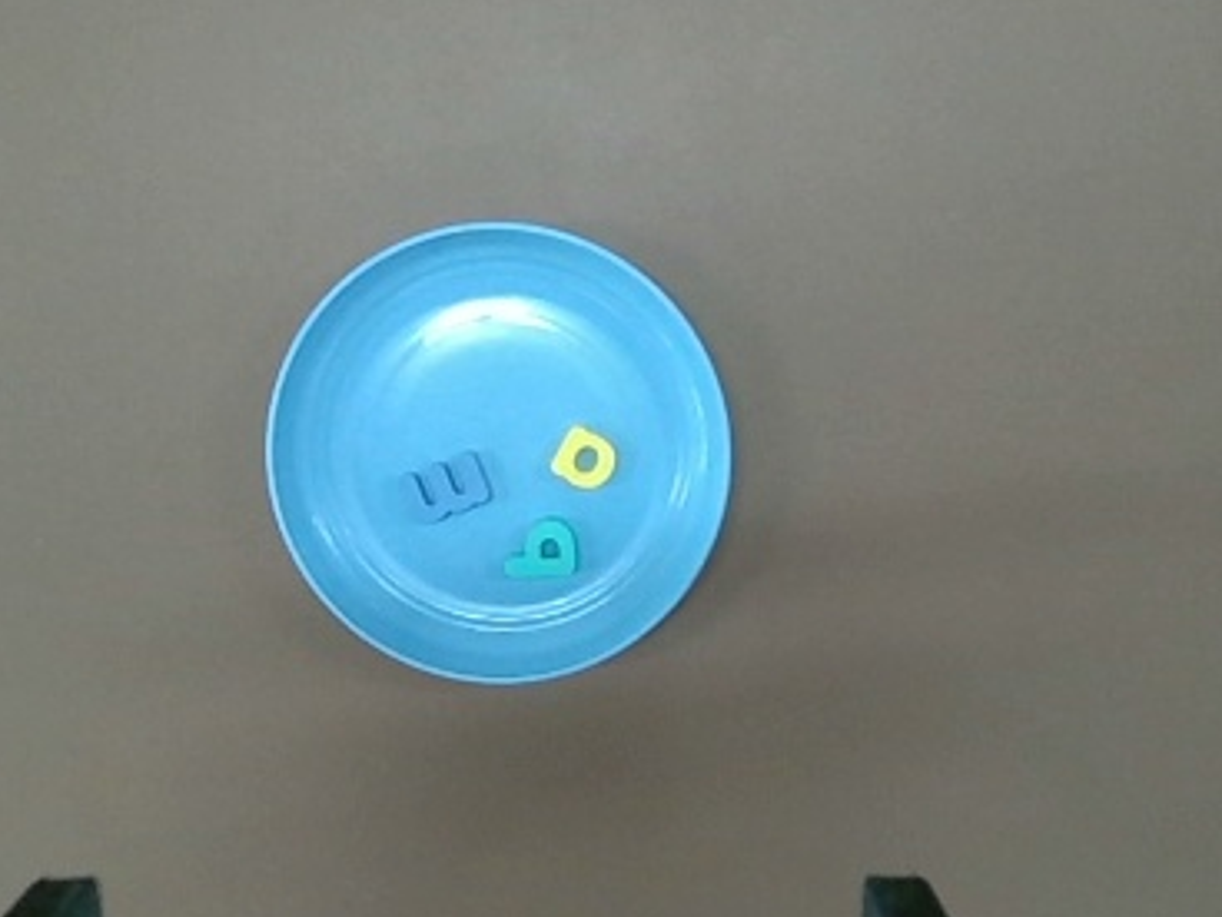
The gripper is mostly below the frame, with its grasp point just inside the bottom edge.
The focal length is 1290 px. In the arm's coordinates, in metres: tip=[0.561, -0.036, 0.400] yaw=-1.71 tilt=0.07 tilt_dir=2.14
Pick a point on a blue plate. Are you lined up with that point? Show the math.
Blue plate: pixel (503, 453)
Spot straight below the gripper: (594, 440)
Offset right in the image ≈ -0.041 m
Offset up in the image ≈ -0.006 m
Image right, in the arm's axes = (cos(yaw), sin(yaw)) = (cos(-1.71), sin(-1.71)) = (-0.139, -0.990)
Image up, in the arm's axes = (-sin(yaw), cos(yaw)) = (0.990, -0.139)
Move = offset right · image right + offset up · image up = -0.041 · (-0.139, -0.990) + (-0.006) · (0.990, -0.139) = (0.000, 0.041) m
Goal = tip + move = (0.561, -0.036) + (0.000, 0.041) = (0.561, 0.005) m
Length of the move = √(0.000² + 0.041²) = 0.041 m
Lined up (within 0.02 m)? 0.041 ≥ 0.02, so no
